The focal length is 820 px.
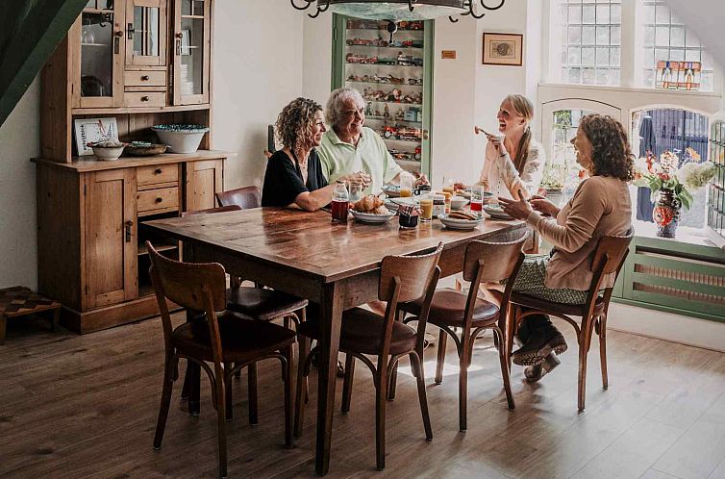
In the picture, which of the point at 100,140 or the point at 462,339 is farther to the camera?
the point at 100,140

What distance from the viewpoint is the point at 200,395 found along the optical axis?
404 centimetres

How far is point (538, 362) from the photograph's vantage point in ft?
13.8

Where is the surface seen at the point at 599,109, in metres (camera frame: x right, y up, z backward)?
(1.67, 0.92, -5.75)

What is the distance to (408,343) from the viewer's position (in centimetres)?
343

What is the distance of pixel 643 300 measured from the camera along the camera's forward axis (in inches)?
207

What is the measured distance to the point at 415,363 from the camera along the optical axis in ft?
11.3

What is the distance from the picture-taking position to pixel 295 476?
10.6ft

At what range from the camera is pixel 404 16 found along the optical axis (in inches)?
134

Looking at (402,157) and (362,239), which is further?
(402,157)

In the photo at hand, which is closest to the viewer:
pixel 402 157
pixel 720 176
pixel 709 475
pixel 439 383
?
pixel 709 475

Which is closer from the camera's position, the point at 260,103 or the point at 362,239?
the point at 362,239

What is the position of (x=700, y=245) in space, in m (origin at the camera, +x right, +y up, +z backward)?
(2.08, -0.04, -5.03)

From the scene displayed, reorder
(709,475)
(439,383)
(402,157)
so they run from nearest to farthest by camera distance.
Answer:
(709,475) → (439,383) → (402,157)

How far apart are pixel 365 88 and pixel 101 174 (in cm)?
238

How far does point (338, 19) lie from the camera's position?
6.45 m

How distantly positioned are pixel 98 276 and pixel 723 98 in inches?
158

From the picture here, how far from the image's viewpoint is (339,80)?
256 inches

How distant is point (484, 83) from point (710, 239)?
1.90 metres

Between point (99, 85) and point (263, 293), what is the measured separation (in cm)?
183

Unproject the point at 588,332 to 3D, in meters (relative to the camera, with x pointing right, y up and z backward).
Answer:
(1.11, -0.46, -4.02)

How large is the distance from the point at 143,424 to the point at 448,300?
5.03 ft

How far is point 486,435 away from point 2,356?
2.72m
